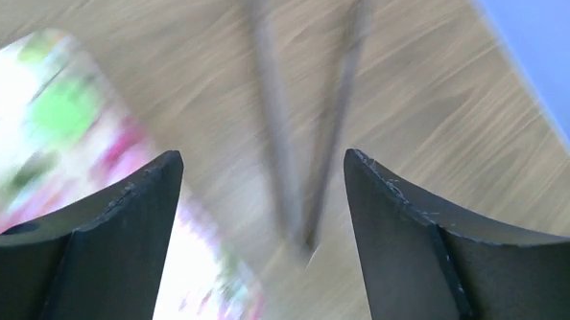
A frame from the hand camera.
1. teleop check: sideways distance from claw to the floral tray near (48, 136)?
left by 0.171 m
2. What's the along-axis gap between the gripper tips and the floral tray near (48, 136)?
0.095 m
